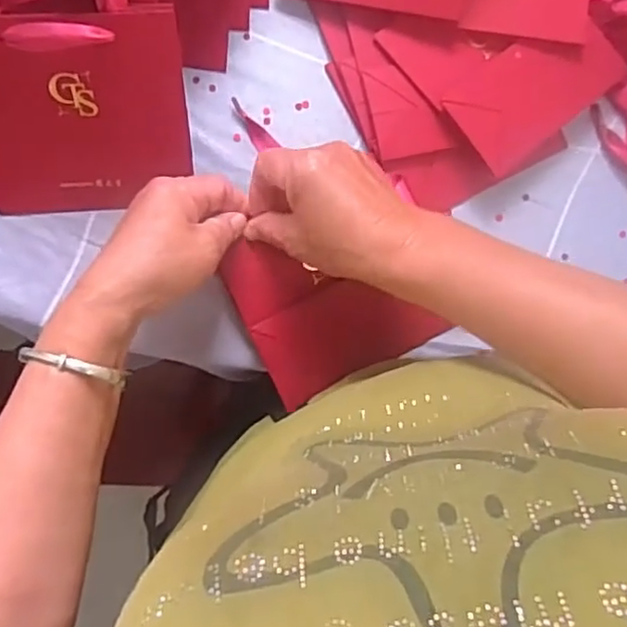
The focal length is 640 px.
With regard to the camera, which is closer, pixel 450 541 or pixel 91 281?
pixel 450 541

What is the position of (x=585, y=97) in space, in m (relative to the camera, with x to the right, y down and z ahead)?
(0.208, -0.166, 0.471)

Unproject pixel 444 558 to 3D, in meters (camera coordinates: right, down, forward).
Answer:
(0.042, 0.077, 0.215)

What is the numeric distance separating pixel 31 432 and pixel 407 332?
259 mm

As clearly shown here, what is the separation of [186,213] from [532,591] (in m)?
0.267

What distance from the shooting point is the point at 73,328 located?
0.341 meters

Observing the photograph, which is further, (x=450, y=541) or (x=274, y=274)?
(x=274, y=274)

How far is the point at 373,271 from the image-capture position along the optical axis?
1.146 ft

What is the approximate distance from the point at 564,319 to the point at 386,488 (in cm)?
13.6

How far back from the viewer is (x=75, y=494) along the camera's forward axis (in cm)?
34.3

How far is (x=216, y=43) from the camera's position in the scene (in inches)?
18.07

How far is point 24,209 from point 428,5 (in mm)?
329

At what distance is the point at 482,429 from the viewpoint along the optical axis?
0.268m

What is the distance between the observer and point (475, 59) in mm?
457

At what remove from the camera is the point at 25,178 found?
1.425 ft

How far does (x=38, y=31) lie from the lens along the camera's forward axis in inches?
14.33

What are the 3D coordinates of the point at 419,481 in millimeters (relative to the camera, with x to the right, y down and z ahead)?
(39, 60, 242)

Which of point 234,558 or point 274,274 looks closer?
point 234,558

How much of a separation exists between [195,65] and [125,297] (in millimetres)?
209

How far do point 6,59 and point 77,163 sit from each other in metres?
0.080

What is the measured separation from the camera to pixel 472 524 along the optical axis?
0.221 m

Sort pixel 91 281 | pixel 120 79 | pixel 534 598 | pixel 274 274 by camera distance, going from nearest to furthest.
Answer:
pixel 534 598 < pixel 91 281 < pixel 120 79 < pixel 274 274

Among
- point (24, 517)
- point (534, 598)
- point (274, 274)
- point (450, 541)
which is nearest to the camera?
point (534, 598)
